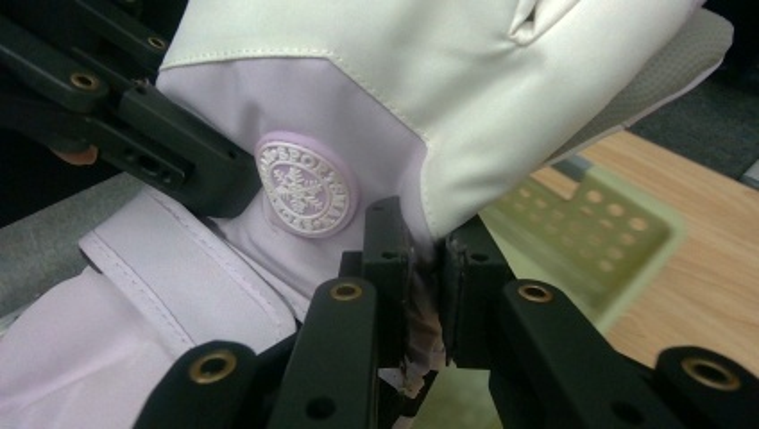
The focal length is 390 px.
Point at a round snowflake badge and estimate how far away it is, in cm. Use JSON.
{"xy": [307, 185], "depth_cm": 10.0}
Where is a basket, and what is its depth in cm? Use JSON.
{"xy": [589, 236], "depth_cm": 27.5}
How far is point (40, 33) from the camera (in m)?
0.12
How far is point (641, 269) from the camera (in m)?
0.21
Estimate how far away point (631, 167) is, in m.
0.36
